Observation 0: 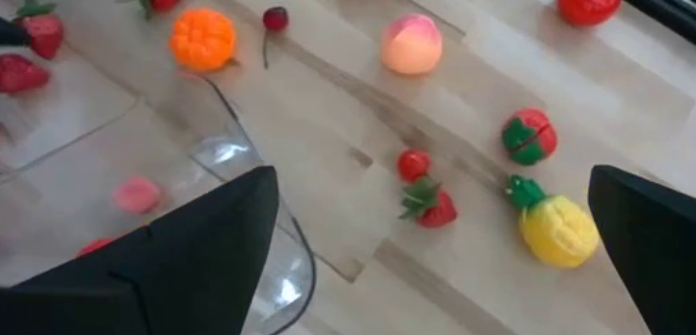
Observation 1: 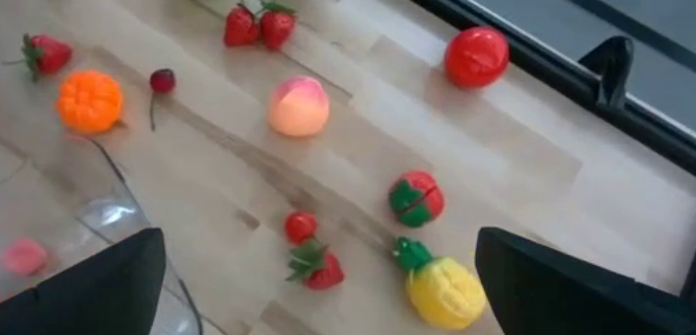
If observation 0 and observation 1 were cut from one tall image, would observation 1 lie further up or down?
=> Up.
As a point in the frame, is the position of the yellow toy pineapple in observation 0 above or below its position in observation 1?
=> Above.
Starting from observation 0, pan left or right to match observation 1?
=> Right.
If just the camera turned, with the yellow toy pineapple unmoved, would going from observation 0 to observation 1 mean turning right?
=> Yes.
